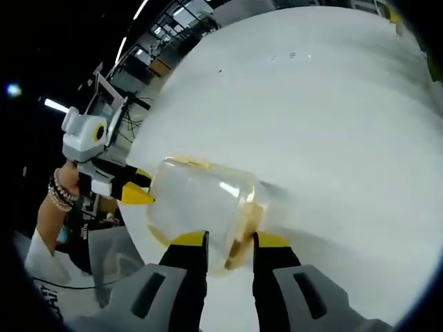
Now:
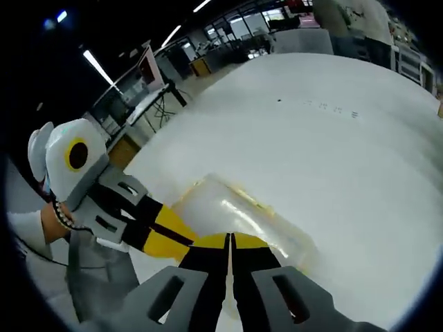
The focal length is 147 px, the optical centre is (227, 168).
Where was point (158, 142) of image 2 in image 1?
[135, 150]
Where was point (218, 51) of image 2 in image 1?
[171, 46]
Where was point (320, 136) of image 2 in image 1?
[263, 86]
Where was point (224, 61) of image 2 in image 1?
[180, 53]
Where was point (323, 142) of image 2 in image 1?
[267, 90]
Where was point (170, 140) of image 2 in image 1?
[144, 144]
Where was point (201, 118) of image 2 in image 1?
[163, 114]
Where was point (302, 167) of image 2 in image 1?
[250, 120]
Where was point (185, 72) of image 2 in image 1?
[147, 77]
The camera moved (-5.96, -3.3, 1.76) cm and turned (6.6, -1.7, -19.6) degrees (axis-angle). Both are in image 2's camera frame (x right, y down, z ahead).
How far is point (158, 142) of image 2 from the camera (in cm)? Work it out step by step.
Match in image 1: (135, 150)
Lens distortion: too large to triangulate
Depth by eye ~ 55.6 cm
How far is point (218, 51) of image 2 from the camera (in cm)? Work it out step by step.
Match in image 1: (171, 46)
Lens distortion: too large to triangulate
Depth by eye ~ 400.6 cm
